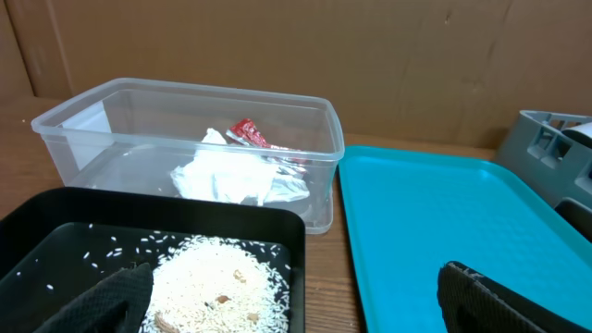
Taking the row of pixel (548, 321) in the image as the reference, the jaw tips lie above it.
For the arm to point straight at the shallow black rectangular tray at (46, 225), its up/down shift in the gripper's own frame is 11.3 cm down.
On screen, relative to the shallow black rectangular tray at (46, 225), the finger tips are lower.
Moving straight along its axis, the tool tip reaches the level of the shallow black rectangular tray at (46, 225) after 17.4 cm.
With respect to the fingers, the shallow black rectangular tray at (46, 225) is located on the left.
